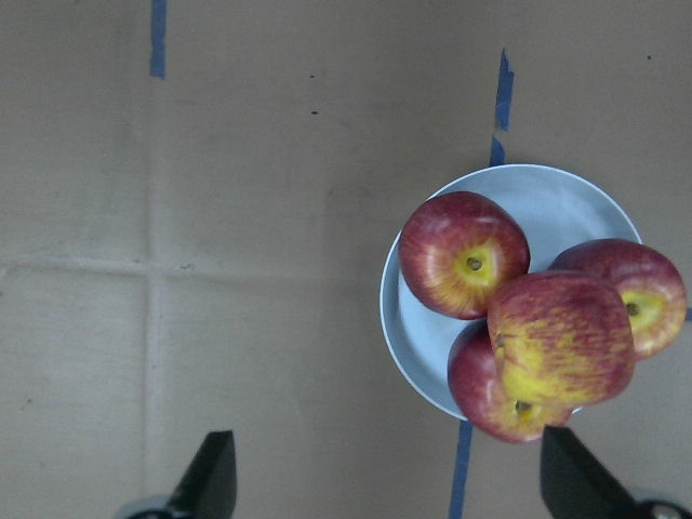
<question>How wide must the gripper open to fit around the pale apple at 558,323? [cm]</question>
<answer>6.3 cm</answer>
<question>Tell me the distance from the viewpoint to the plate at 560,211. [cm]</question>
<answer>34.7 cm</answer>
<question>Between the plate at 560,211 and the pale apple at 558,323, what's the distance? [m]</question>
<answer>0.131 m</answer>
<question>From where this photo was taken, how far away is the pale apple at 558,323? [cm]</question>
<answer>24.2 cm</answer>
